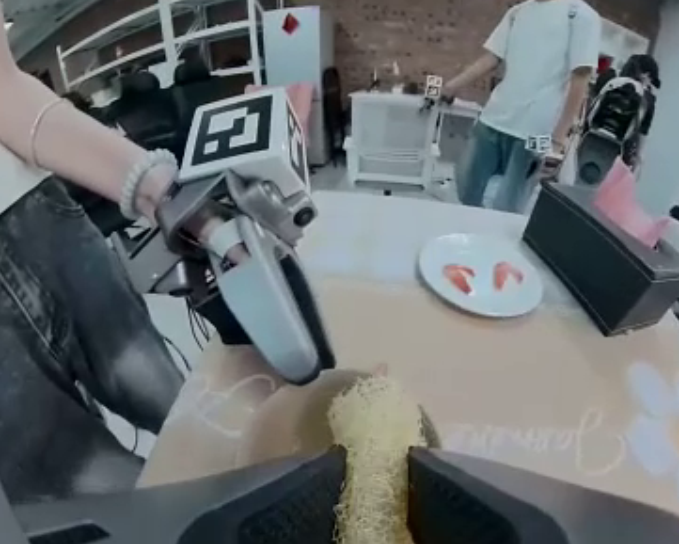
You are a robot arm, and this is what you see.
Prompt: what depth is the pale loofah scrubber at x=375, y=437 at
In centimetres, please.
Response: 10.0 centimetres

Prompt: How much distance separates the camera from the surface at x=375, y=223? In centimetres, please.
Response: 43.6 centimetres

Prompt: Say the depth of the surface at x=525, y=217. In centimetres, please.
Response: 45.2 centimetres

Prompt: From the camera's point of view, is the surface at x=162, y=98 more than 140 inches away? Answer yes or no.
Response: No

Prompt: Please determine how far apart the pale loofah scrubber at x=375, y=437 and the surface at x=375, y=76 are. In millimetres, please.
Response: 4137 millimetres

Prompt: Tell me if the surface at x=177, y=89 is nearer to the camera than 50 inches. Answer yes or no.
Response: No

